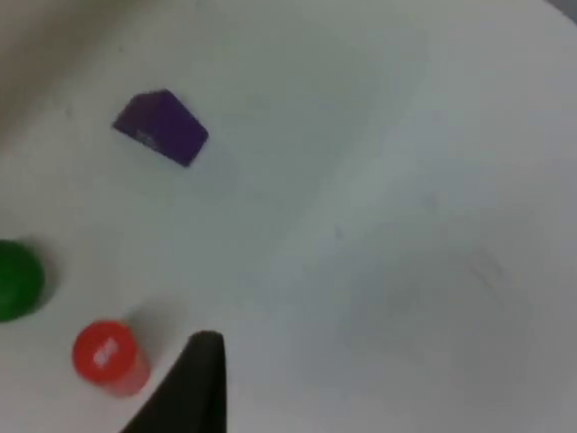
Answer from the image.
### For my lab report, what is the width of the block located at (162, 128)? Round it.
3 centimetres

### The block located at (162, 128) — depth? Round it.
38 centimetres

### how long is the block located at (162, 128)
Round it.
6 centimetres

